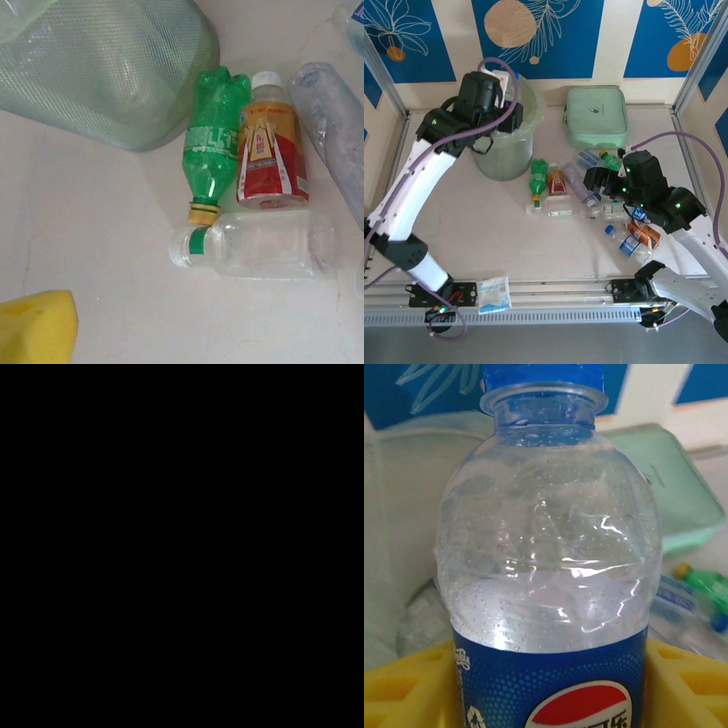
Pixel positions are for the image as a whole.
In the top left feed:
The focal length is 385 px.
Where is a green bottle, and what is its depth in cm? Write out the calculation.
Position in the image: (214, 141)
Opposite edges: (196, 224), (227, 68)
Size in the image = sqrt((227 - 196)**2 + (224 - 68)**2) = 159 px
Real size ~ 16.1 cm
Depth = focal length * real size / size in the image = 385 * 16.1 / 159 = 39.0 cm
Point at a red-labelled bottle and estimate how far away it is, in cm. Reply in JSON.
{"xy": [271, 143], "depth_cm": 33.7}
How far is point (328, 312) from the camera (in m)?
0.33
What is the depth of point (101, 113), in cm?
38.9
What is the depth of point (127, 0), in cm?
33.4
